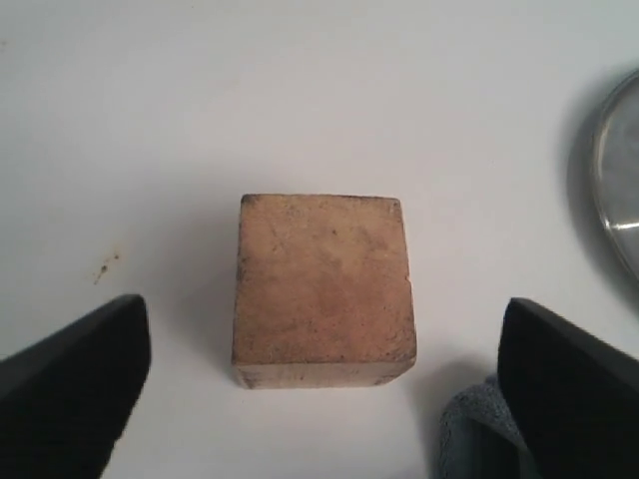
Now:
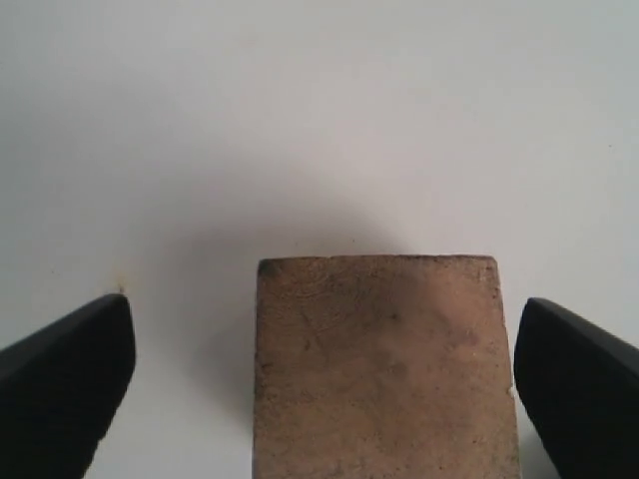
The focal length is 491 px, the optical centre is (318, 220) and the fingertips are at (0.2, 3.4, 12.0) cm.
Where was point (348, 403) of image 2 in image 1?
[302, 284]
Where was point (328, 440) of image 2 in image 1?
[287, 306]
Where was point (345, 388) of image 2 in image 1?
[299, 274]
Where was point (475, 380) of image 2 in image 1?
[386, 271]
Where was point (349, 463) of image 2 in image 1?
[301, 321]
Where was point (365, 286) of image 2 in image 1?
[314, 213]
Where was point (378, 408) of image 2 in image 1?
[322, 287]
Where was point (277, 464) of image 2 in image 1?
[250, 321]
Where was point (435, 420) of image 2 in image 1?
[359, 295]
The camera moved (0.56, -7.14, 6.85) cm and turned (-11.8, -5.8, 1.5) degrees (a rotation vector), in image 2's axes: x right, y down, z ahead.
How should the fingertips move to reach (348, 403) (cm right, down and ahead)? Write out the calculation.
Same point in image 1: (302, 284)
Lens distortion: small
Corrected for the turn = (302, 284) rotated by (11.8, 5.8, -1.5) degrees = (352, 182)
Shift in y = 182 - 403 = -221 px
Pixels from centre = 182 - 220 = -38 px
Depth = (focal length * move down - pixels from centre * move ahead) / shift = (491 * (-7.14) - (-38) * 6.85) / (-221) = (-3505.74 - (-260.3)) / (-221) = -3245.44 / (-221) = 14.7 cm
Right of the camera = (x - centre x) * depth / focal length = (348 - 318) * 14.7 / 491 = 0.9 cm
Down from the camera = (y - centre y) * depth / focal length = (403 - 220) * 14.7 / 491 = 5.5 cm
From the fingertips = (right, down, depth) - fingertips = (0.9, 5.5, 14.7) - (0.2, 3.4, 12.0) = (0.7, 2.1, 2.7) cm
Between the fingers? no
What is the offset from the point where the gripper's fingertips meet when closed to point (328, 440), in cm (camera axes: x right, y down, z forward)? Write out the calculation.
Same point in image 1: (287, 306)
Lens distortion: small
Corrected for the turn = (287, 306) rotated by (11.8, 5.8, -1.5) degrees = (338, 204)
Shift in y = 204 - 440 = -236 px
Pixels from centre = 204 - 220 = -16 px
Depth = (focal length * move down - pixels from centre * move ahead) / shift = (491 * (-7.14) - (-16) * 6.85) / (-236) = (-3505.74 - (-109.6)) / (-236) = -3396.14 / (-236) = 14.4 cm
Right of the camera = (x - centre x) * depth / focal length = (328 - 318) * 14.4 / 491 = 0.3 cm
Down from the camera = (y - centre y) * depth / focal length = (440 - 220) * 14.4 / 491 = 6.5 cm
From the fingertips = (right, down, depth) - fingertips = (0.3, 6.5, 14.4) - (0.2, 3.4, 12.0) = (0.1, 3.1, 2.4) cm
Between the fingers? no
